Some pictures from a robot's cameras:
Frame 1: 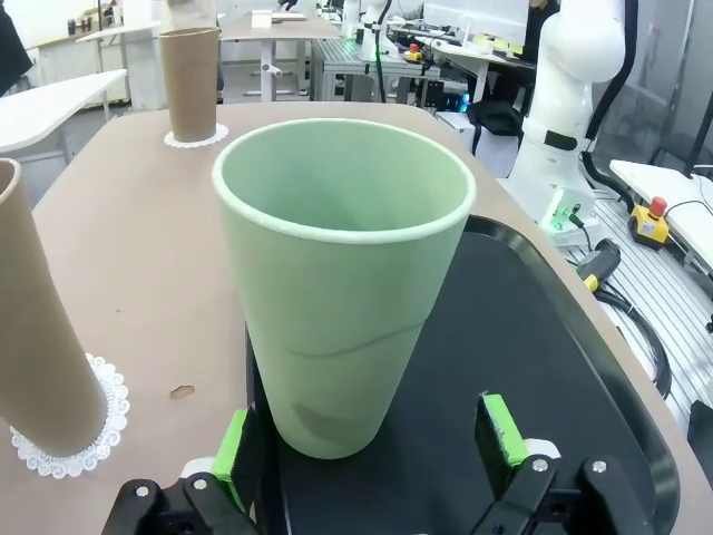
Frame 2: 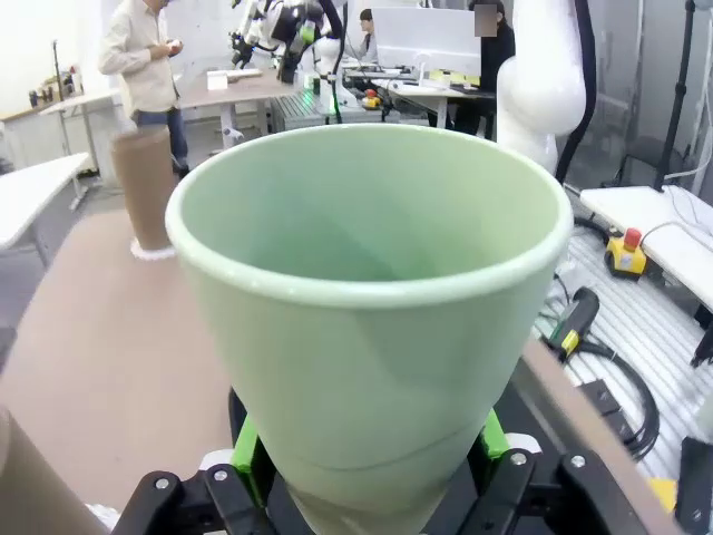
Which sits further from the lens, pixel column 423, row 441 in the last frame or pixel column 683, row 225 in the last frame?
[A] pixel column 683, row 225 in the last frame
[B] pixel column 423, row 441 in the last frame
A
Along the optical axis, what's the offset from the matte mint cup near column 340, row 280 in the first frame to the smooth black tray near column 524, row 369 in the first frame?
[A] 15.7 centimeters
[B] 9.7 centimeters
A
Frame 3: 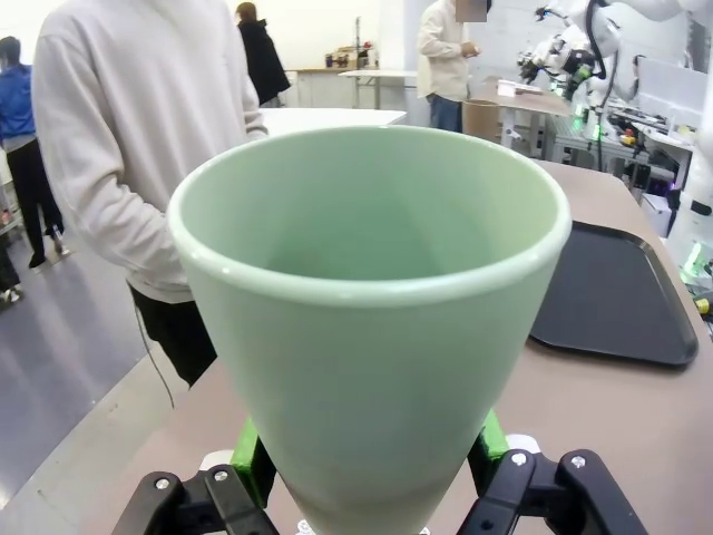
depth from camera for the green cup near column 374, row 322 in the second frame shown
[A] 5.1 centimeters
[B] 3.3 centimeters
A
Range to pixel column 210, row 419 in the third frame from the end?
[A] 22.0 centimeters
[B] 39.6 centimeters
A
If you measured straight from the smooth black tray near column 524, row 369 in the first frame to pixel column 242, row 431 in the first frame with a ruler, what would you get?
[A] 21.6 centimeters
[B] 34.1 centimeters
A
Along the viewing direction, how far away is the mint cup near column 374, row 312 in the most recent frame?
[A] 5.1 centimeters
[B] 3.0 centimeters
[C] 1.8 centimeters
A
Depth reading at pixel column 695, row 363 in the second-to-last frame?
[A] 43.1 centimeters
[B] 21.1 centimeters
A
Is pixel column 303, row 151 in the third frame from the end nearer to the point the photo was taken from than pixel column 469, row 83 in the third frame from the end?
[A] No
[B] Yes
B
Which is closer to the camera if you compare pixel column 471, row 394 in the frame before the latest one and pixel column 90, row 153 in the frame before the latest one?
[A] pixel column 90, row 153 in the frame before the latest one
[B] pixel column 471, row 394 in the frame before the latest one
B
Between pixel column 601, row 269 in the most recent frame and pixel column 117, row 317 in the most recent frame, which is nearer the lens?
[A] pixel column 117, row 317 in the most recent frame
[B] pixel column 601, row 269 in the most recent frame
B
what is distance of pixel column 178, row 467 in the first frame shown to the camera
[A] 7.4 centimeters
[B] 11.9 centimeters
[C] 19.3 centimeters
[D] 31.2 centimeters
C
